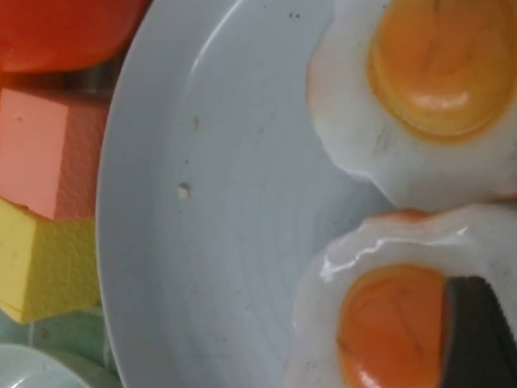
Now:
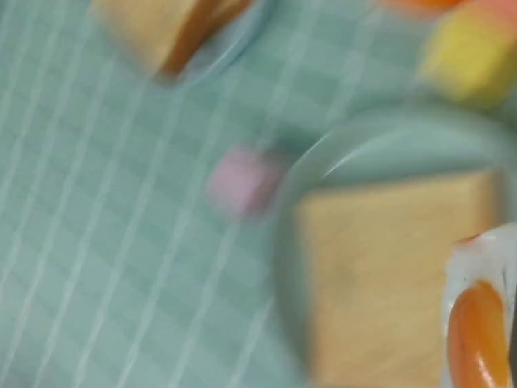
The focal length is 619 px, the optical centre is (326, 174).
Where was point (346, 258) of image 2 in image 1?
out of view
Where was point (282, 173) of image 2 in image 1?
out of view
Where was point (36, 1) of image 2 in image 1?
out of view
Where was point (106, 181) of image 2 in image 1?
out of view
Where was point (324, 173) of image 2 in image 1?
out of view
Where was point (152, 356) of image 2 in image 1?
out of view
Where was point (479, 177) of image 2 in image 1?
out of view
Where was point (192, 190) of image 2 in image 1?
out of view
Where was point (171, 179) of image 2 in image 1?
out of view
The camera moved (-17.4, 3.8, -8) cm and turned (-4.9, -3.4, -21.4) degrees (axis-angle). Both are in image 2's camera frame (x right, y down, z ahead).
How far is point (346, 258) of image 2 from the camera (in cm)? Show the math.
Same point in image 1: out of view, so can't triangulate
Depth by eye ~ 33.7 cm
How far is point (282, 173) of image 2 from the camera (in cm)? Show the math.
Same point in image 1: out of view, so can't triangulate
Depth by eye ~ 38.0 cm
